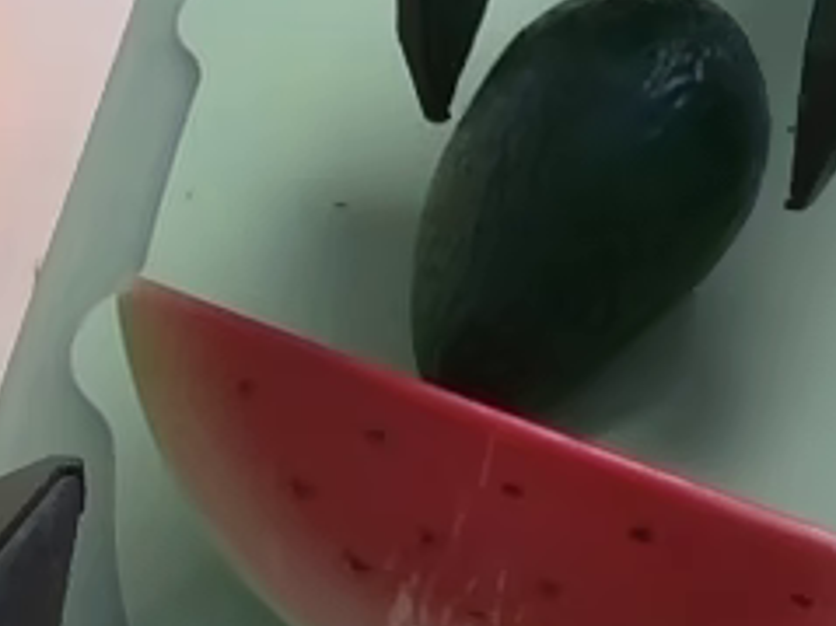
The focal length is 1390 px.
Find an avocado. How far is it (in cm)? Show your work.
Pixel: (603, 166)
Endpoints: (458, 123), (704, 271)
Span in the image = √((704 - 458)² + (271 - 123)²) = 287 px
Real span ≈ 5.3 cm
Distance = focal length × real span / span in the image = 1390 × 5.3 / 287 = 25.7 cm
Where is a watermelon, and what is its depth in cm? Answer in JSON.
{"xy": [554, 592], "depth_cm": 20.5}
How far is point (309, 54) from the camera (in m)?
0.332
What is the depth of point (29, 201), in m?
0.310
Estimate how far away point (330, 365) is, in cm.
19.6
